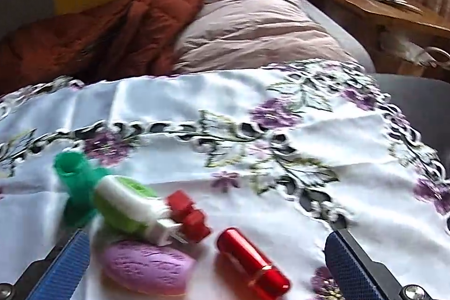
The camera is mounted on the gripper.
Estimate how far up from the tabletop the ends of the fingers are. around 10.7cm
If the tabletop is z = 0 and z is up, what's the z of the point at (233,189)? around 0.0cm
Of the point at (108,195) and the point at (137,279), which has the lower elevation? the point at (137,279)
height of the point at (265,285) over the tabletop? around 1.8cm
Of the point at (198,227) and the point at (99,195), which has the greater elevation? the point at (99,195)
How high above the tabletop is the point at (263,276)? around 2.0cm
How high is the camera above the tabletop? around 22.3cm
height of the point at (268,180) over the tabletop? around 0.0cm
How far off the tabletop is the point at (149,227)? around 2.9cm
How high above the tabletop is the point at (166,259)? around 2.1cm
